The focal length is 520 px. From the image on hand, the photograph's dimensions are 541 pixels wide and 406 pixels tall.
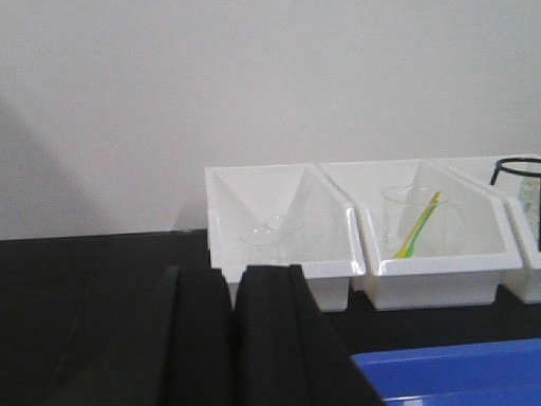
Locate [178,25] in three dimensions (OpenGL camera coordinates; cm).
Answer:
(-12.9, 24.6, -70.4)

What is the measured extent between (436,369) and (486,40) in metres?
0.52

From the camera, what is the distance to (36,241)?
75.6cm

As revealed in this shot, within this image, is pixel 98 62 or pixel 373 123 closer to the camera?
pixel 98 62

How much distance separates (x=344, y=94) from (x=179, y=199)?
0.956ft

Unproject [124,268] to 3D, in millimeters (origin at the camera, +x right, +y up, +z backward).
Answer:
(-191, -85, -671)

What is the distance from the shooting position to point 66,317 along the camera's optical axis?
0.56 m

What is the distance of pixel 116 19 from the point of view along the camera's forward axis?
0.69 metres

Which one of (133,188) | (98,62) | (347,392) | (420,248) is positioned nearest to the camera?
(347,392)

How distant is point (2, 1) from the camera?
0.66 metres

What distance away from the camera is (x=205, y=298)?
0.10 meters

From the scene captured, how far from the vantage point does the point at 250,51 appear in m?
0.73

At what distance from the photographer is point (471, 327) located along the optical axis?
54.2 cm

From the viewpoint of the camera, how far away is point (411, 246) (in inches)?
25.21

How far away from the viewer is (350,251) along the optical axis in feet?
1.77

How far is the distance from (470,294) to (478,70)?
0.37 m

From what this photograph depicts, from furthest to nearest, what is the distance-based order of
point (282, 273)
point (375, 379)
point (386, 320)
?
point (386, 320), point (375, 379), point (282, 273)

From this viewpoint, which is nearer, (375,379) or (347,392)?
(347,392)

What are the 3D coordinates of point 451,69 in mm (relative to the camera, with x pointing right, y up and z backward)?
(263, 196, -775)

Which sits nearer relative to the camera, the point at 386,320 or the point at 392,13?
the point at 386,320

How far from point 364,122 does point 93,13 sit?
41.6 centimetres

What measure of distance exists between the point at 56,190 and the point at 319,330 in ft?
2.41

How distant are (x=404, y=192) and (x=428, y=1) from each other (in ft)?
0.89
